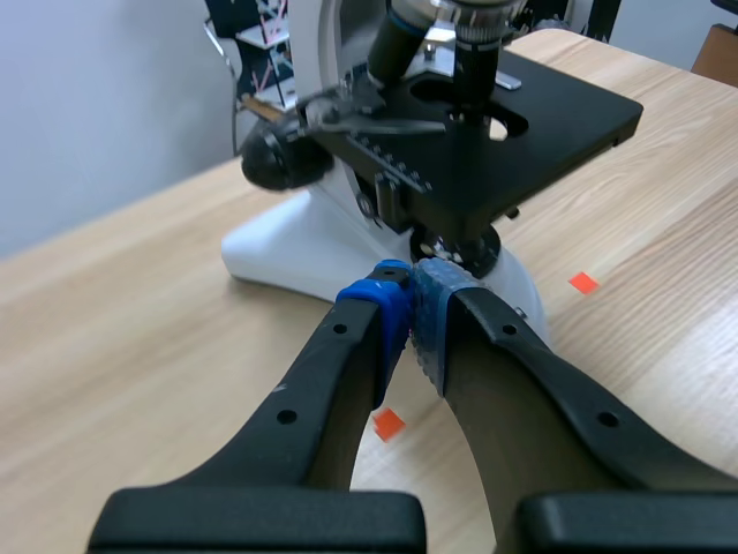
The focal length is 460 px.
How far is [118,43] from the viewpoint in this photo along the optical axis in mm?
1140

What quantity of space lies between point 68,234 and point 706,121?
75.6 cm

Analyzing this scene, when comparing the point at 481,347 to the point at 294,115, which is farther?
the point at 294,115

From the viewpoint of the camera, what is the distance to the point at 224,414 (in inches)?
13.44

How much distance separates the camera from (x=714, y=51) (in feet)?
3.509

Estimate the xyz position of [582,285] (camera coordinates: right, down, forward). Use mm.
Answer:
(185, 0, 397)

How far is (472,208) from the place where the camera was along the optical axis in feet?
0.637

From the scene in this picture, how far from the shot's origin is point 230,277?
0.431 m

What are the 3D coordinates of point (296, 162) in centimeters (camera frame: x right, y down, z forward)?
(-5.3, -8.6, 31.8)

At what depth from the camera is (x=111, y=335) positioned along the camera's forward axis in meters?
0.397

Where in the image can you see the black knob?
[275, 162]

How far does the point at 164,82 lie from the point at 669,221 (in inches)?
52.15

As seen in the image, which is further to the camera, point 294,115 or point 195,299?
point 195,299

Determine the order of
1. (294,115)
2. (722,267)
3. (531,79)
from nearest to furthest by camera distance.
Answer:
1. (531,79)
2. (294,115)
3. (722,267)

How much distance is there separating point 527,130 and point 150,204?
440 millimetres

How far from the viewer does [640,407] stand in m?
0.322

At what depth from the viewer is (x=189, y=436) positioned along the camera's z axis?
332 millimetres

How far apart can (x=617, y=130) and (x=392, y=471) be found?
0.806 ft
